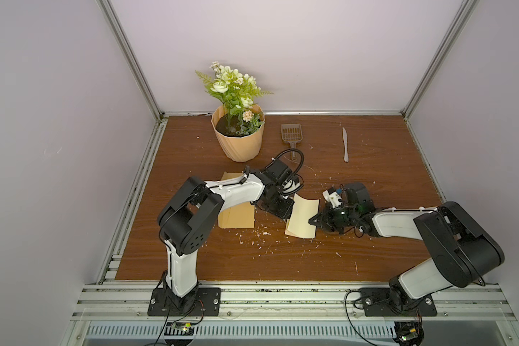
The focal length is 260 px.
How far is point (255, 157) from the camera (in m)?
1.071
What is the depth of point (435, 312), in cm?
72.8
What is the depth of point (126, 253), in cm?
85.0
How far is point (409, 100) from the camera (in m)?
1.206
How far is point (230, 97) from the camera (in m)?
0.893
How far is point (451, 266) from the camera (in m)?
0.452
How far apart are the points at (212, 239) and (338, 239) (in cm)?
41.7
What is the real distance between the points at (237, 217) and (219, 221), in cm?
6.3
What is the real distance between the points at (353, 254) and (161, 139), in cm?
88.9
